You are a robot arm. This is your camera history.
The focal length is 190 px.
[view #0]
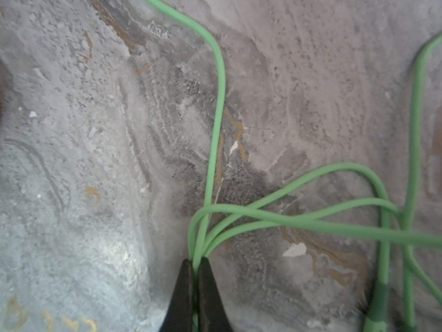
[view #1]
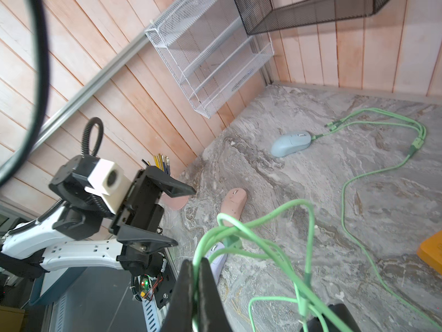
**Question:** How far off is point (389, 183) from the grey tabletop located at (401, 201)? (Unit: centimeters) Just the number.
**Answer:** 3.9

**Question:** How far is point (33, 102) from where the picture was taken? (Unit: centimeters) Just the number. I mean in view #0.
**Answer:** 8.6

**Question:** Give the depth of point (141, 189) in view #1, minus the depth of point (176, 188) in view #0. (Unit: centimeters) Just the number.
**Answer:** 16.1

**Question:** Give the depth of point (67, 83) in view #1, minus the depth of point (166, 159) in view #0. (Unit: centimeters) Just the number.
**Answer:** 39.3

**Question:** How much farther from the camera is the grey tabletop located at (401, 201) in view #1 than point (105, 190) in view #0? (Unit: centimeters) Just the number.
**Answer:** 31.1

